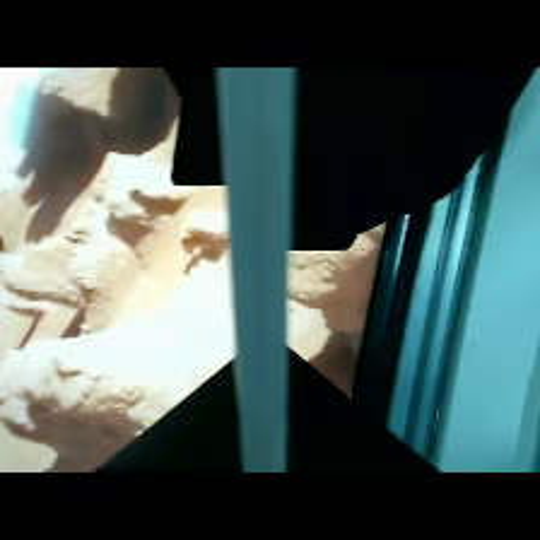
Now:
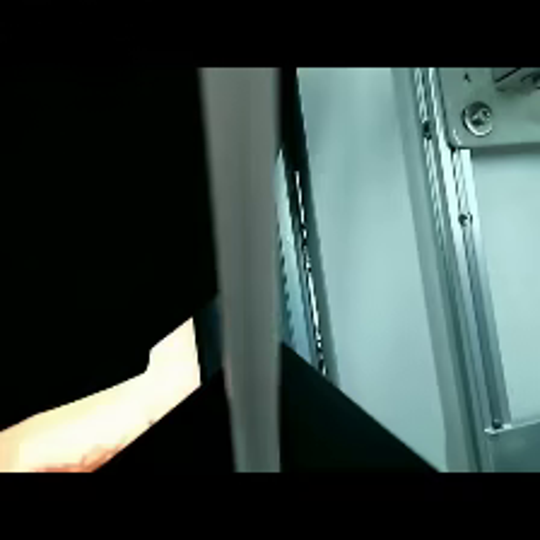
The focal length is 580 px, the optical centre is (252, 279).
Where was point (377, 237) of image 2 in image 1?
[531, 220]
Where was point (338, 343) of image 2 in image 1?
[479, 286]
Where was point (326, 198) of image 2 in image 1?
[502, 182]
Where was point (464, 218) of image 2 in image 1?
out of view
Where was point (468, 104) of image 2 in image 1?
out of view
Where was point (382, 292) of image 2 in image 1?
[522, 261]
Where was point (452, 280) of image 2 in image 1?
out of view
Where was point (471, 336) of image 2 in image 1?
out of view
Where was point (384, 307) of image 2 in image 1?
[520, 272]
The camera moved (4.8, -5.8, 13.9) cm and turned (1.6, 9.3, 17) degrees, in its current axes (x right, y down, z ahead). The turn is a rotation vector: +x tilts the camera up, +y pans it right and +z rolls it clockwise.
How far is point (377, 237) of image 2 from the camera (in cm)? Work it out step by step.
Match in image 1: (531, 220)
Lens distortion: small
With the camera's turn undone = (531, 220) rotated by (-1.6, -9.3, -17) degrees = (398, 178)
Shift in y = 178 - 237 = -59 px
Pixels from centre = 178 - 279 = -101 px
Depth = (focal length · move down - pixels from centre · move ahead) / shift = (580 · (-5.8) - (-101) · 13.9) / (-59) = (-3364 - (-1403.9)) / (-59) = -1960.1 / (-59) = 33.2 cm
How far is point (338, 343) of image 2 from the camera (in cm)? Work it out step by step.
Match in image 1: (479, 286)
Lens distortion: small
With the camera's turn undone = (479, 286) rotated by (-1.6, -9.3, -17) degrees = (372, 251)
Shift in y = 251 - 343 = -92 px
Pixels from centre = 251 - 279 = -28 px
Depth = (focal length · move down - pixels from centre · move ahead) / shift = (580 · (-5.8) - (-28) · 13.9) / (-92) = (-3364 - (-389.2)) / (-92) = -2974.8 / (-92) = 32.3 cm
